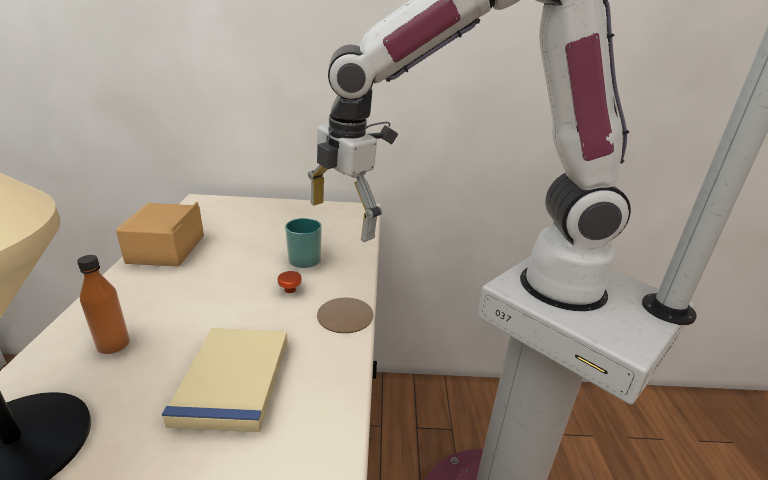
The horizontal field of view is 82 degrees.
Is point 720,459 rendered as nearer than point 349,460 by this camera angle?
No

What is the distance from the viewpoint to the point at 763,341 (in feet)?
5.75

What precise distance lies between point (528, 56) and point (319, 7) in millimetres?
609

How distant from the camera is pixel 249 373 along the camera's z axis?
0.72 meters

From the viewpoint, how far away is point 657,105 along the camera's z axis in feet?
4.38

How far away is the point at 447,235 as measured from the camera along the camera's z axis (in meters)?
1.55

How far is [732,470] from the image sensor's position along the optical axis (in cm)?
153.3

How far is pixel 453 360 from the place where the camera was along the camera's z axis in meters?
1.82

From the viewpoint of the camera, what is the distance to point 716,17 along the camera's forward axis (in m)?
1.22

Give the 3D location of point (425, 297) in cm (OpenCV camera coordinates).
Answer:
(15.8, 21.8, 167.9)

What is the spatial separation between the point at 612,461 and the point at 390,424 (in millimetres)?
783

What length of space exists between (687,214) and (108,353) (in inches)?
67.07

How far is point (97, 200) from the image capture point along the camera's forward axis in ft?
4.96

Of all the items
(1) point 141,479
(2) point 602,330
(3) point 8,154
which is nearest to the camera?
(1) point 141,479

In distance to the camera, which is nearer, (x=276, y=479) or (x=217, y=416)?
(x=276, y=479)

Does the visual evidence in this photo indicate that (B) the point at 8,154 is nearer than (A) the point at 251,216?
No

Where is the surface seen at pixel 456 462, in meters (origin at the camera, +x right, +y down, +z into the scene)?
(0.238, 0.732, 1.455)

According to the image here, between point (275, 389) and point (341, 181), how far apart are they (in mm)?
858

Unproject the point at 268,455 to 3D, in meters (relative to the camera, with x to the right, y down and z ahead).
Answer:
(-0.163, 0.304, 0.625)

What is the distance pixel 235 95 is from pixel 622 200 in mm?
1104

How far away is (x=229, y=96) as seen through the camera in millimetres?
1343

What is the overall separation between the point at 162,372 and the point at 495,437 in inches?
30.44

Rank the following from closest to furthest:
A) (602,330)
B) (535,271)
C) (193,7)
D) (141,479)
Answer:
(141,479) < (602,330) < (535,271) < (193,7)
